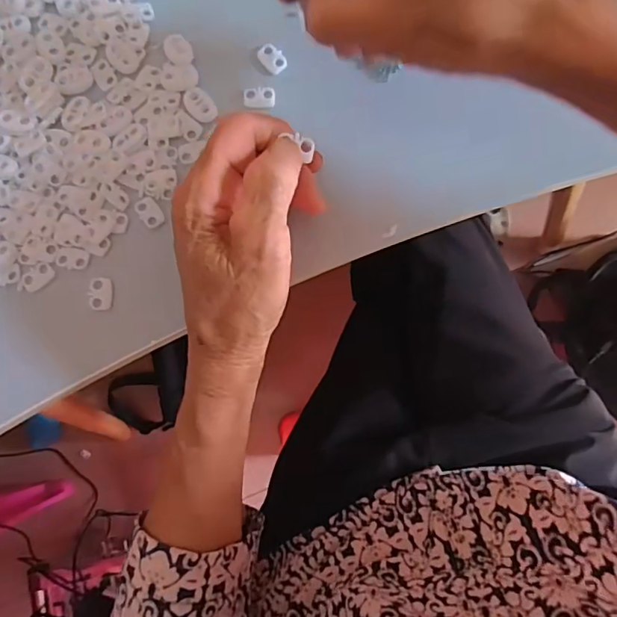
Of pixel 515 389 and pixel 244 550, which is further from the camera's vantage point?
pixel 515 389

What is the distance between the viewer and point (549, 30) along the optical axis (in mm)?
181

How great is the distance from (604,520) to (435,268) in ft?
0.751

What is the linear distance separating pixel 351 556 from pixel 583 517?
0.144 m

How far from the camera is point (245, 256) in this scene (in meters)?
0.218

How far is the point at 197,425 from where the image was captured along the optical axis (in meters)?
0.249

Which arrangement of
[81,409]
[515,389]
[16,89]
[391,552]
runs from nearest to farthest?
[16,89] → [391,552] → [515,389] → [81,409]

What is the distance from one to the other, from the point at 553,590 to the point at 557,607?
0.014 metres

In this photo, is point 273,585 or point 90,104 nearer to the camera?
point 90,104

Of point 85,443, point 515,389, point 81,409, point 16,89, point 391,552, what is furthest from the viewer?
point 85,443

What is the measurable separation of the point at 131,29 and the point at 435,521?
0.361 metres

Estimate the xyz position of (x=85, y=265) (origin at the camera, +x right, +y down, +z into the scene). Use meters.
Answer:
(-0.127, -0.024, 0.290)

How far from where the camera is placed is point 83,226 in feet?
0.948

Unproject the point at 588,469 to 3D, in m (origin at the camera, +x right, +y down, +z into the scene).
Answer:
(0.204, 0.117, 0.371)

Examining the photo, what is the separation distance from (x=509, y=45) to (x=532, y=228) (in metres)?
0.863

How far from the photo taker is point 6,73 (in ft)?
0.986

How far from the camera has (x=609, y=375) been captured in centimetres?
62.2

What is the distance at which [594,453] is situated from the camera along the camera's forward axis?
0.378 metres

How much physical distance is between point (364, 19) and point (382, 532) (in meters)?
0.301

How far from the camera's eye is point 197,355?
0.243 meters

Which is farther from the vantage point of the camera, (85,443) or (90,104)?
(85,443)

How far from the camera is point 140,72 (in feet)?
0.988

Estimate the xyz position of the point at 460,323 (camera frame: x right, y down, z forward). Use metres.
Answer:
(0.129, 0.013, 0.432)
